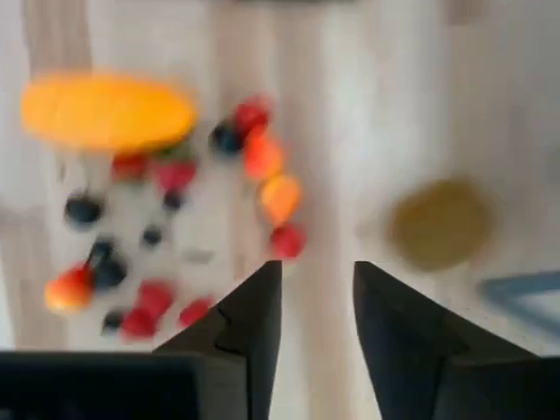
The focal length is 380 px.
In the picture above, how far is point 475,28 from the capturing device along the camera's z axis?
28.5 centimetres

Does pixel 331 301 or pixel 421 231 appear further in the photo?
pixel 331 301

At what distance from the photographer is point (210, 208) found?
290mm

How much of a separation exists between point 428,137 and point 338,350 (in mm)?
181

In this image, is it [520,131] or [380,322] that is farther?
[520,131]

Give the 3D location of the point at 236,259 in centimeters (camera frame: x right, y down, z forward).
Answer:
(-3.4, 3.8, 29.3)

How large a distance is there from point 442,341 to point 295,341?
25.2cm

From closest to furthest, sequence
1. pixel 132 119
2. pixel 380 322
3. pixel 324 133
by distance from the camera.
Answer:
pixel 380 322, pixel 132 119, pixel 324 133

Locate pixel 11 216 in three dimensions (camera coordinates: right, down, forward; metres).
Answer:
(-0.203, 0.005, 0.285)

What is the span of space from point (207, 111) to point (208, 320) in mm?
237

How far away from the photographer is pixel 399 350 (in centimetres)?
7.3

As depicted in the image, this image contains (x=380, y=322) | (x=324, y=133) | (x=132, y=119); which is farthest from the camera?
(x=324, y=133)

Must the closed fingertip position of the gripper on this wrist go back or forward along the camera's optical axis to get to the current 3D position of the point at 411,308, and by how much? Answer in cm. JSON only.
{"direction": "back", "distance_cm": 3.4}

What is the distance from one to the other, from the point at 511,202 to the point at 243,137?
0.706 feet

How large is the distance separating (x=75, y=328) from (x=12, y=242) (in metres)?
0.081

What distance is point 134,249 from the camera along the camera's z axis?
11.42 inches

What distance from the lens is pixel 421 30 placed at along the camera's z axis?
0.284 meters

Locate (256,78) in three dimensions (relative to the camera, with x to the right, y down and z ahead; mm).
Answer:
(-18, -98, 283)

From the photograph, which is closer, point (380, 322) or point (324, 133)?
point (380, 322)

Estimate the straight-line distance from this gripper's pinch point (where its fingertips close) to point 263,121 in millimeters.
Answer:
178

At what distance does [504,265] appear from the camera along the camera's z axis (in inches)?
11.85

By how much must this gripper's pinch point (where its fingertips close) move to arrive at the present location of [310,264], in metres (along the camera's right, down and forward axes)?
(0.013, 0.023, 0.187)

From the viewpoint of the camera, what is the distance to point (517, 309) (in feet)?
0.998

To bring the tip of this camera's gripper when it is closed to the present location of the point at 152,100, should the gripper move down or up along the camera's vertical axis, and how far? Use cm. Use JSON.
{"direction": "up", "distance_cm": 8.6}

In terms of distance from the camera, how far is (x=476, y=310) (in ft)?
0.994

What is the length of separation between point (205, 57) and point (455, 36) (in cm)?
18.8

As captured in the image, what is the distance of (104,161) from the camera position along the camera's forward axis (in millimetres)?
284
